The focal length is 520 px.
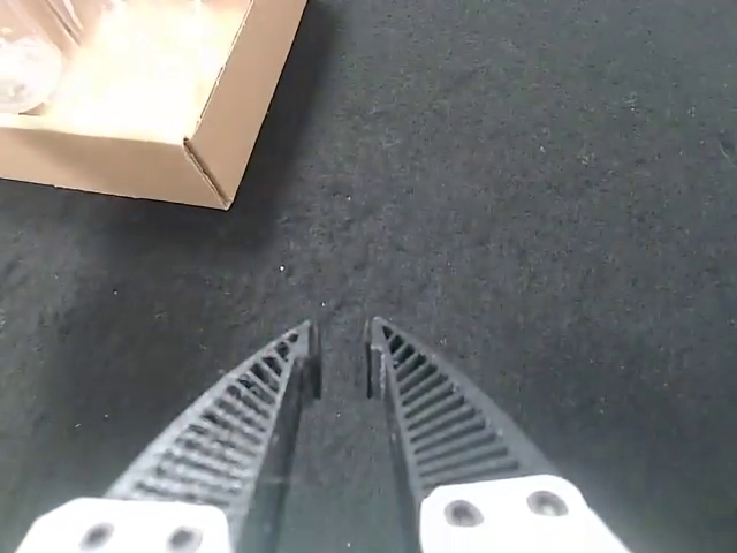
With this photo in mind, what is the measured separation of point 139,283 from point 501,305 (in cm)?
16.6

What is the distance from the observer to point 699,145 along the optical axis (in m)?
0.236

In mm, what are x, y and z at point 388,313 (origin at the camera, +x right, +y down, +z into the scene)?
(5, 16, 221)

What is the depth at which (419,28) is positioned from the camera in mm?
293

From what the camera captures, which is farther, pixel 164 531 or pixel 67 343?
pixel 67 343

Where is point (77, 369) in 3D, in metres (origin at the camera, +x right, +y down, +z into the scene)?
(-0.132, 0.041, 0.230)

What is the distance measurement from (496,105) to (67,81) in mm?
248

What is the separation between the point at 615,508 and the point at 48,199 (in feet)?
0.980

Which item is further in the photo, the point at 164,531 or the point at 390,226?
the point at 390,226

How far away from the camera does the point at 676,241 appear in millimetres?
218

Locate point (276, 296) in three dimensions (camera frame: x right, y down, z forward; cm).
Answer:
(-4.5, 0.9, 23.2)

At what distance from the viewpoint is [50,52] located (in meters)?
0.297

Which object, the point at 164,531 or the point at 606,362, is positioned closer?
the point at 164,531

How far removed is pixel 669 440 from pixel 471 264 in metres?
0.098

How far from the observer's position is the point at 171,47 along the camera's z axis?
0.307 m

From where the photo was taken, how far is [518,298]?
0.709ft

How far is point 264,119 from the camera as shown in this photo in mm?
276

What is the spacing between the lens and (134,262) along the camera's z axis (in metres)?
0.251

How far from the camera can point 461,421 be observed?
10.0cm

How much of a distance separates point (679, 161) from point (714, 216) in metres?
0.030

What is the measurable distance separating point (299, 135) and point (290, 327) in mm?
106
